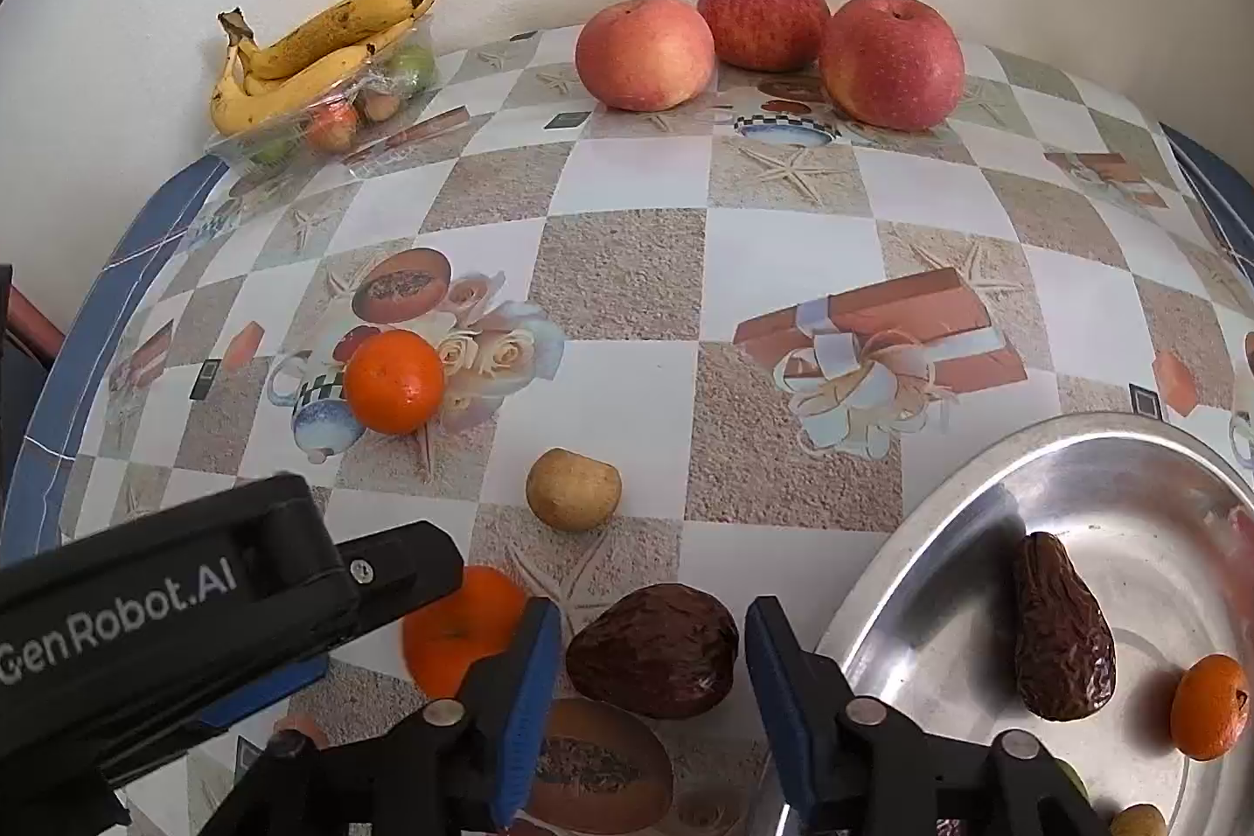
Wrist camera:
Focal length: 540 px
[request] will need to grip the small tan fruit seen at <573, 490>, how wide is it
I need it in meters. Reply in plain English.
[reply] The span of the small tan fruit seen at <573, 490> from edge to edge is 0.027 m.
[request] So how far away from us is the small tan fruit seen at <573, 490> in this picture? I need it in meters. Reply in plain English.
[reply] The estimated depth of the small tan fruit seen at <573, 490> from the camera is 0.148 m.
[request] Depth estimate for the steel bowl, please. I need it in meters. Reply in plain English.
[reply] The distance from the camera to the steel bowl comes out to 0.116 m.
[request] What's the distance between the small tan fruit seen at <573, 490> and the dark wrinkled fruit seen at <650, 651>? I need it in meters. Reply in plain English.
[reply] The segment joining the small tan fruit seen at <573, 490> and the dark wrinkled fruit seen at <650, 651> has a length of 0.050 m.
